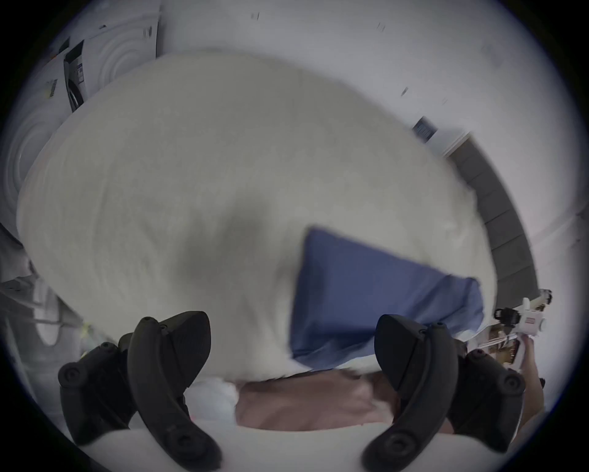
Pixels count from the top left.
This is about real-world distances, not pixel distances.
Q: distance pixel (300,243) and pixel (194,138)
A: 24.4 centimeters.
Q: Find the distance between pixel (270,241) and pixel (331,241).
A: 8.9 centimeters.
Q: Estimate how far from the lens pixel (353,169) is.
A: 32.9 centimeters.
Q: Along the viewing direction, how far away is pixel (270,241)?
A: 21.4 centimeters.
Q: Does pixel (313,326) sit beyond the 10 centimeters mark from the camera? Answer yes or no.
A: Yes.
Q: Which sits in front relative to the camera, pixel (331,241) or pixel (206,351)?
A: Pixel (206,351).
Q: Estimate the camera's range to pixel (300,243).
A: 22.8 centimeters.
